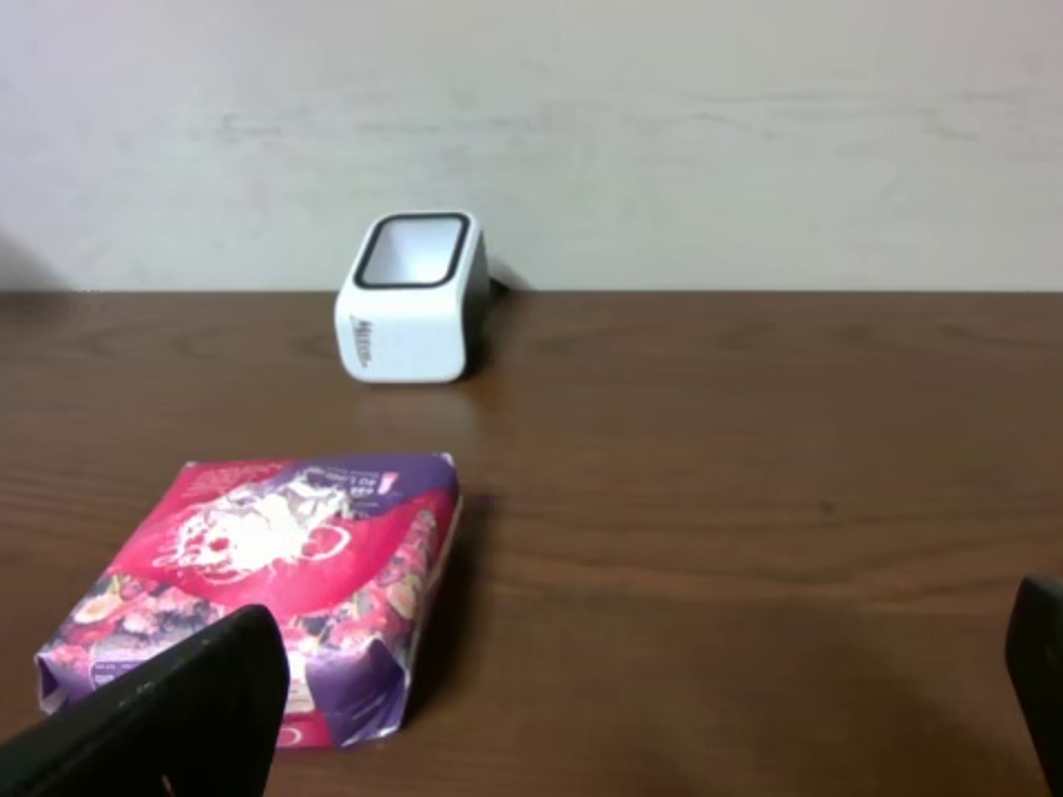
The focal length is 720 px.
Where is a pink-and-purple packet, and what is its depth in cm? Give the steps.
Pixel: (313, 539)
Edges: (83, 599), (428, 599)
Apparent size = 428 − 83 = 345 px
Physical size ≈ 12.4 cm
Distance = focal length × physical size / apparent size = 720 × 12.4 / 345 = 25.9 cm
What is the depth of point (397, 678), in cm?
25.5
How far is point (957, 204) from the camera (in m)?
0.545
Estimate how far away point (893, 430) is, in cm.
42.2
